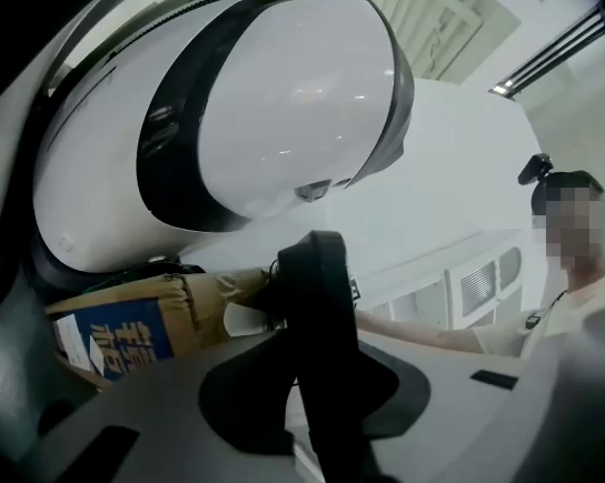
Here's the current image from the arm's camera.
<question>What's the range from the camera to the spot at 188,143? I need it in centimeters. Digits only.</question>
<answer>17.7</answer>
<question>The spot at 360,129 to the spot at 395,97, how far? I need it in centimeters. Digits only.</question>
<answer>7.4</answer>
<question>how far is the spot at 358,271 from the spot at 344,169 in real life
I need it in centimeters. Digits only.</question>
<answer>56.9</answer>
<question>Roughly how far is the spot at 188,143 from the spot at 397,260 in the actual scene? I need it in centimeters. Digits only.</question>
<answer>88.1</answer>
